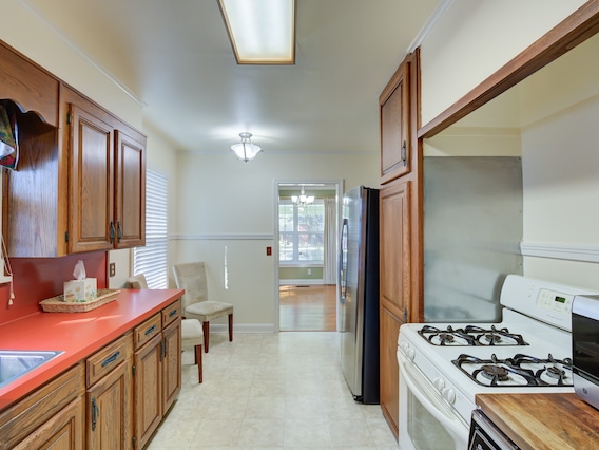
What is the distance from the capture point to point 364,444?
79.1 inches

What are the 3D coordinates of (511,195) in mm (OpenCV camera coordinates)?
(1244, -170, 1801)

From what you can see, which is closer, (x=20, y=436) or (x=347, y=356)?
(x=20, y=436)

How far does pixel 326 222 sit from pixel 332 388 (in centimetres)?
512

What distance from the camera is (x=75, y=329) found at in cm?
147

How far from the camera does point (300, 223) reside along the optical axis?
304 inches

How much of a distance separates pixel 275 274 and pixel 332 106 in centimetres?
241

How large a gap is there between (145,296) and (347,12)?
2.26 metres

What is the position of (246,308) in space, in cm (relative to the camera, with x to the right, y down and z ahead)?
(-75, 117, 417)

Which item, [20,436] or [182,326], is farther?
[182,326]

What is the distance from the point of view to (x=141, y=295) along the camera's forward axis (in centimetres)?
227

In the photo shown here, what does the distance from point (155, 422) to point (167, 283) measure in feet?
6.67

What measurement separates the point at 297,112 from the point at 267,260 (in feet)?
6.98

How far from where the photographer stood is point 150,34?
167 centimetres

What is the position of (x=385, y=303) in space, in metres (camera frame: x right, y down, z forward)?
(0.64, 0.59, 2.25)

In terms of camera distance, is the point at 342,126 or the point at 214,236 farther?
the point at 214,236

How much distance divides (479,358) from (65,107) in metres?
2.35

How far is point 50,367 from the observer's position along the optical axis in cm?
107

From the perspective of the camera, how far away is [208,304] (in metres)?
3.66

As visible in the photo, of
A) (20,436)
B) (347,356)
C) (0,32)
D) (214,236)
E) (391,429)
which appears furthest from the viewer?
(214,236)

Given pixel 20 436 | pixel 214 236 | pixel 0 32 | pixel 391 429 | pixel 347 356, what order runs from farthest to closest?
pixel 214 236 → pixel 347 356 → pixel 391 429 → pixel 0 32 → pixel 20 436

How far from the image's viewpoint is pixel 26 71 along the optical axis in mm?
1327

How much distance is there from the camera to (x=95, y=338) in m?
1.36
